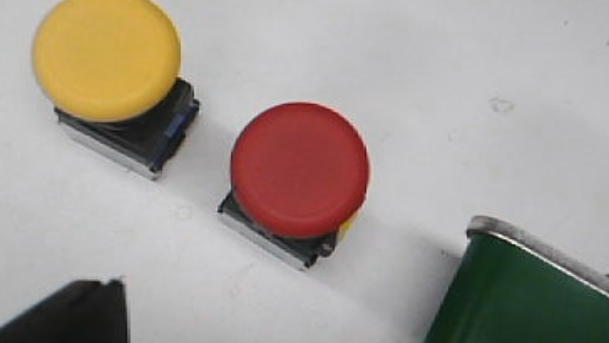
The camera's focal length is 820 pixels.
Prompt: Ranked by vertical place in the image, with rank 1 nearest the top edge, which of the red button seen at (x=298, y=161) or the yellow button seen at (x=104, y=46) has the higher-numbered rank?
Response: The red button.

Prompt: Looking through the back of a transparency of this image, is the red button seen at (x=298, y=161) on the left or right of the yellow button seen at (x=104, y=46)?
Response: Left.

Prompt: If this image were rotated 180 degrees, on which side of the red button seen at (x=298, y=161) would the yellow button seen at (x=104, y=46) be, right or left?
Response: Right.

